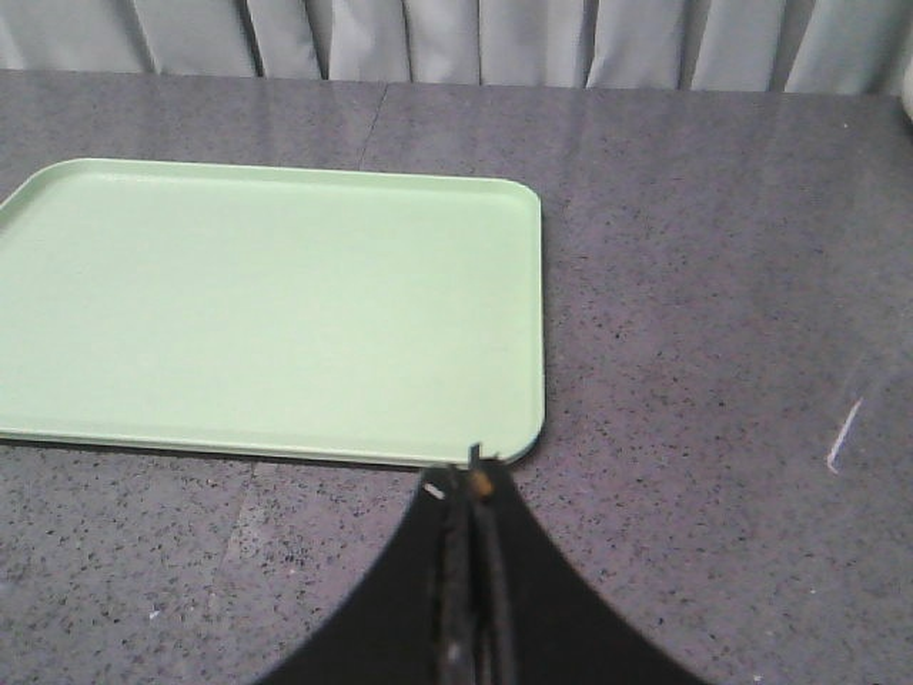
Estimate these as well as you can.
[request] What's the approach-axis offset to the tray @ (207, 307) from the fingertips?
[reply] approx. 301mm
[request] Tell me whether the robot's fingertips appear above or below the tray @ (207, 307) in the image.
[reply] below
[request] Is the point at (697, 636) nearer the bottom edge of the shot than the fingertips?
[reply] yes
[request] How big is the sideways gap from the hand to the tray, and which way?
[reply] left: 152mm
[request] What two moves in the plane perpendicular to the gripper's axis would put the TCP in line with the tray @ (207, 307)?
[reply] left: 152mm; down: 67mm
